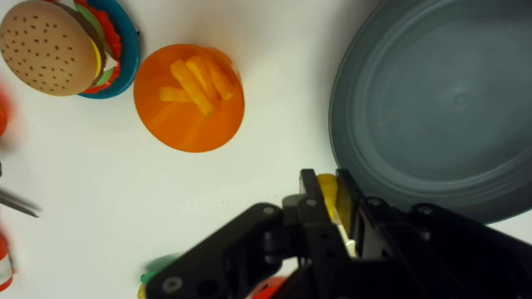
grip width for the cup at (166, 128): 79mm
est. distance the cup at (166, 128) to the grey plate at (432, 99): 241mm
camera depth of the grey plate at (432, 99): 288mm
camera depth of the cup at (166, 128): 237mm
